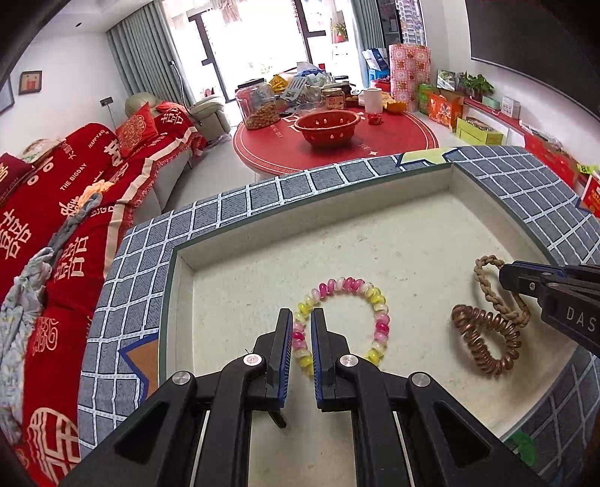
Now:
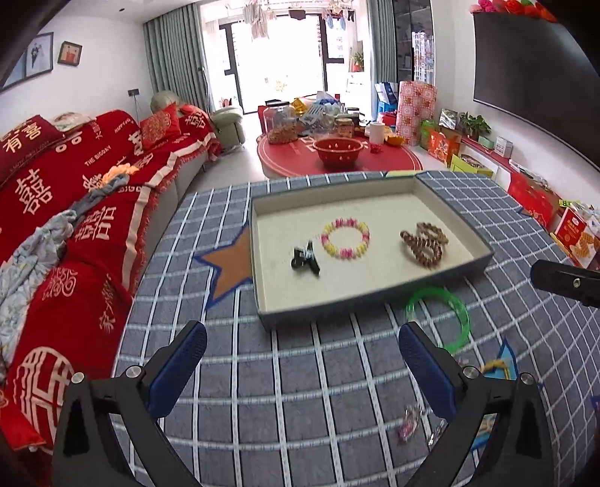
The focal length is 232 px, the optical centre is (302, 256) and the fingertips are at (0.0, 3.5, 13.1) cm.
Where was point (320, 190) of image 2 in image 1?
[296, 210]
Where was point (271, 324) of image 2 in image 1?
out of view
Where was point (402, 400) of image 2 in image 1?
out of view
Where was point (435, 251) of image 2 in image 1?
[507, 335]
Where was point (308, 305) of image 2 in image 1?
out of view
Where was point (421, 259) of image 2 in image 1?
[486, 363]
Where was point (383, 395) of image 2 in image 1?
out of view
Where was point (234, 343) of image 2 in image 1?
out of view
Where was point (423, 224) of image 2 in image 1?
[483, 263]
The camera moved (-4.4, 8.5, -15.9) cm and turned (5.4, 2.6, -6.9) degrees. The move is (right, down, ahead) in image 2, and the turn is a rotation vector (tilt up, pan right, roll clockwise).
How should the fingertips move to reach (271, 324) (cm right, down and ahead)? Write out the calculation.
Match in image 1: out of view, so can't triangulate
Estimated depth ≈ 20.7 cm
Right of the camera ≈ -2.9 cm
Down from the camera ≈ 6.3 cm
From the fingertips = (right, down, depth) − fingertips = (-2.9, 6.3, 20.7) − (0.0, 3.5, 13.1) = (-2.9, 2.8, 7.6) cm
Between the fingers? no
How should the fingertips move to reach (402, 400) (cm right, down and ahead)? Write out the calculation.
Match in image 1: out of view, so can't triangulate
Estimated depth ≈ 15.5 cm
Right of the camera ≈ 8.4 cm
Down from the camera ≈ 12.2 cm
From the fingertips = (right, down, depth) − fingertips = (8.4, 12.2, 15.5) − (0.0, 3.5, 13.1) = (8.4, 8.7, 2.4) cm
Between the fingers? no
